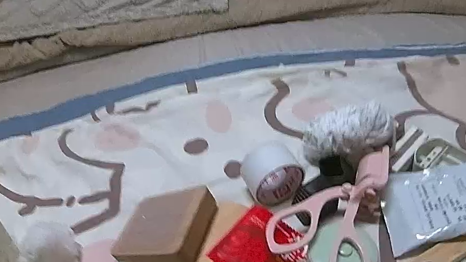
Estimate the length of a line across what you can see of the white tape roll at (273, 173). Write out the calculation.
Real size ≈ 4.2 cm
Edges: (248, 189), (296, 160)
Size in the image = sqrt((296 - 248)^2 + (189 - 160)^2) = 56 px
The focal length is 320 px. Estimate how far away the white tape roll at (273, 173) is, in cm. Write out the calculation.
Distance from the camera = focal length * real size / size in the image = 320 * 4.2 / 56 = 24.0 cm
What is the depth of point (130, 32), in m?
0.570
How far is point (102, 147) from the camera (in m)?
0.313
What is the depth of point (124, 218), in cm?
24.7
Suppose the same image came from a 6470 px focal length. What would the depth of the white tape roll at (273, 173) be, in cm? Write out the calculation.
Distance from the camera = focal length * real size / size in the image = 6470 * 4.2 / 56 = 485.2 cm
